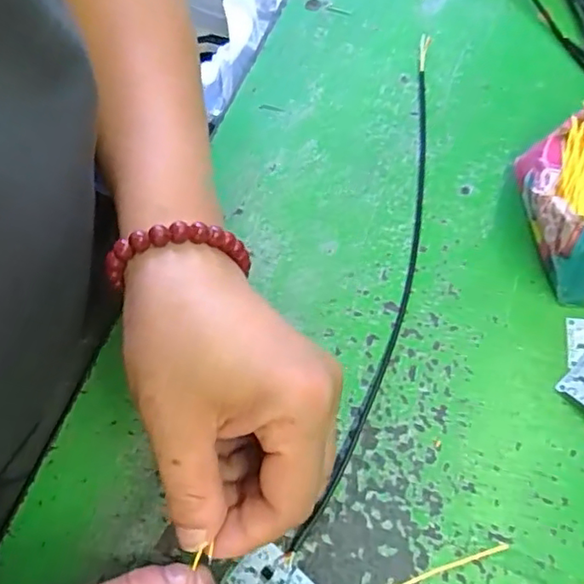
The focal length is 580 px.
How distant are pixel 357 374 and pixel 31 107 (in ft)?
0.595

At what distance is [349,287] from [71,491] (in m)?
0.166

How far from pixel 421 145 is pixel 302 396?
18.3 centimetres

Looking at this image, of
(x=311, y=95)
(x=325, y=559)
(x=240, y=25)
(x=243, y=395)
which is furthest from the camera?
(x=240, y=25)

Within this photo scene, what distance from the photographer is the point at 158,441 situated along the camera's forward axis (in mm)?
203

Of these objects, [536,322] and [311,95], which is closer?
[536,322]

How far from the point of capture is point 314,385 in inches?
7.87

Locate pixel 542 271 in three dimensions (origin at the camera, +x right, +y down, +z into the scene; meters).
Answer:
(0.123, -0.010, 0.293)

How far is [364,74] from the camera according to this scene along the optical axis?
13.34 inches

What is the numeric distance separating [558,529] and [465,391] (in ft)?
0.220

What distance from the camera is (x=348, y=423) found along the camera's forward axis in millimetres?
274

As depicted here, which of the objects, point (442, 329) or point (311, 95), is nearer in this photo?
point (442, 329)

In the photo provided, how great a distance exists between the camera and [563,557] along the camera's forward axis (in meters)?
0.255

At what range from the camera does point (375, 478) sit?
26.6cm

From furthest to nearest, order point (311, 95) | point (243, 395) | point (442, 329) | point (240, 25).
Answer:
point (240, 25) → point (311, 95) → point (442, 329) → point (243, 395)

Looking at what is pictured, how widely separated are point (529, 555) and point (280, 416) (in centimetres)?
13.9

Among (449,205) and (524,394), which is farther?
(449,205)

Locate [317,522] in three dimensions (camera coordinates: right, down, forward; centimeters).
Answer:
(1.1, 10.2, 26.2)

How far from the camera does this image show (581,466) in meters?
0.266

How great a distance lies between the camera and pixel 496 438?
270 mm

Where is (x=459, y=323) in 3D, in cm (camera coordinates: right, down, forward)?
(8.1, 1.5, 28.7)

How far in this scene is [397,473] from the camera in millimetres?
266

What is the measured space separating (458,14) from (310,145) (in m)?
0.124
